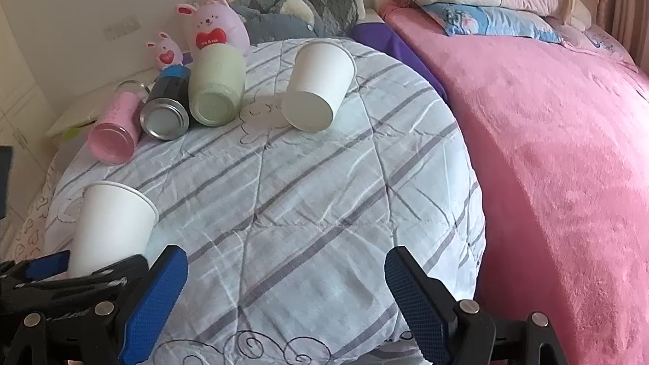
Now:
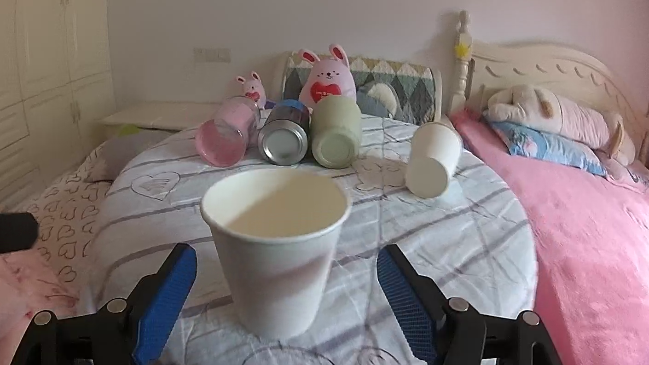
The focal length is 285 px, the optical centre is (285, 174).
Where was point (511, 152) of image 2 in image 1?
[448, 32]
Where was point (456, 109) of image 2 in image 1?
[381, 1]
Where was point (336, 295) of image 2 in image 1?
[210, 279]
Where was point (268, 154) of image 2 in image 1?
[155, 135]
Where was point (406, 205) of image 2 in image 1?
[291, 149]
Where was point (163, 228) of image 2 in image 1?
hidden
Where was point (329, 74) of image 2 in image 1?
[208, 21]
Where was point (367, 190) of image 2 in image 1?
[251, 142]
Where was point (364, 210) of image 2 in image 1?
[244, 169]
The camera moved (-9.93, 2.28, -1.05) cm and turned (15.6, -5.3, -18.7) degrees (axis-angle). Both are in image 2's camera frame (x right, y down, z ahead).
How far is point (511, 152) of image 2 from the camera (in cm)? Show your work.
In image 1: (448, 32)
Lens distortion: too large to triangulate
Depth ≈ 77.4 cm
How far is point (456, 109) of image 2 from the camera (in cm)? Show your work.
In image 1: (381, 1)
Lens distortion: too large to triangulate
Depth ≈ 111.6 cm
